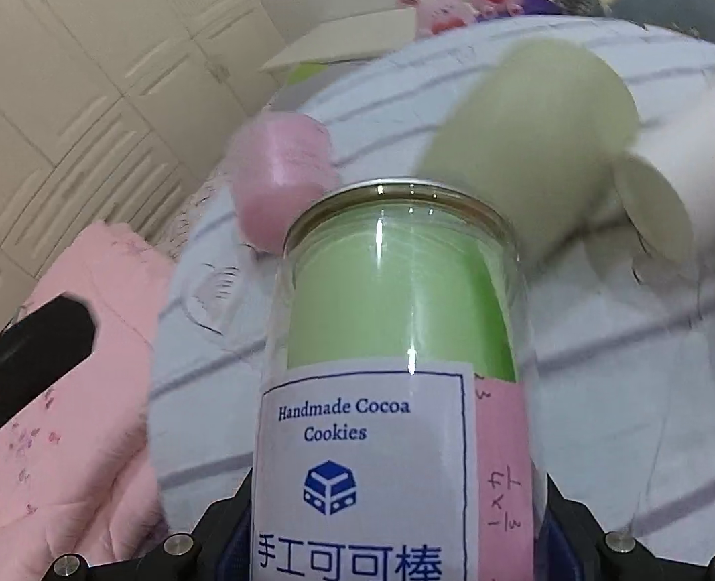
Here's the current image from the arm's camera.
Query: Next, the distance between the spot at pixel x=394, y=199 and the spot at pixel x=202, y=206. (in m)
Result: Roughly 1.350 meters.
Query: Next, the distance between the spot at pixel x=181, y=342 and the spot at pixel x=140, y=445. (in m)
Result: Roughly 0.447 meters.
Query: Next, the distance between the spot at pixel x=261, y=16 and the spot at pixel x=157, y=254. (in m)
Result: Roughly 1.446 meters.
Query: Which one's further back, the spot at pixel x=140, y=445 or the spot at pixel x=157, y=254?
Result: The farther one is the spot at pixel x=157, y=254.
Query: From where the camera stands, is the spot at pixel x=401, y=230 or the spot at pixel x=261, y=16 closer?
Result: the spot at pixel x=401, y=230
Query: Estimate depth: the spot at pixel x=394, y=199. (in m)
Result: Its depth is about 0.103 meters.
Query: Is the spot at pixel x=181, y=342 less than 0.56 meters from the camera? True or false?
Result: True.
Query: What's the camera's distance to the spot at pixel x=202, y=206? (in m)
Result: Looks like 1.314 meters.
